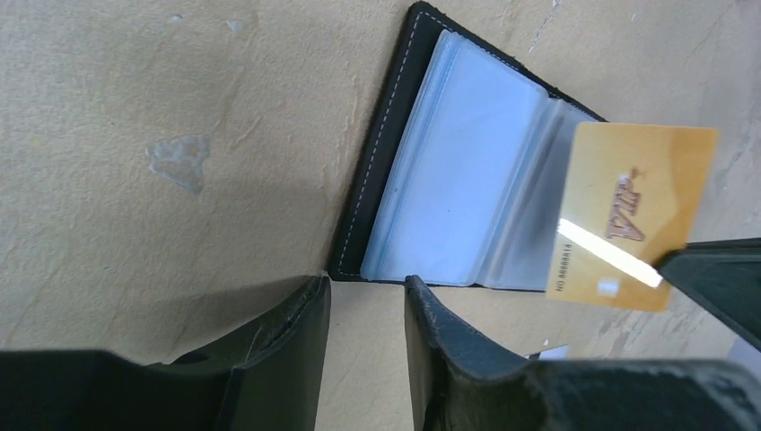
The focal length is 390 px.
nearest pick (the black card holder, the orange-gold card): the black card holder
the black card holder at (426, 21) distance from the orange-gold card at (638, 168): 11 cm
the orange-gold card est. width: 5 cm
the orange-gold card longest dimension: 8 cm
